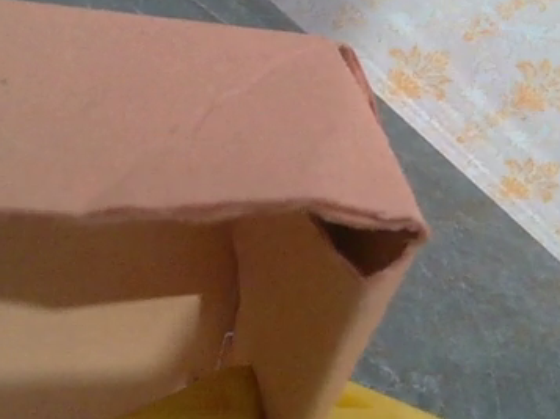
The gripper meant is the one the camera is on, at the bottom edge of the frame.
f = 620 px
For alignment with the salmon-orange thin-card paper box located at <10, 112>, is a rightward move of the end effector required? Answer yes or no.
No
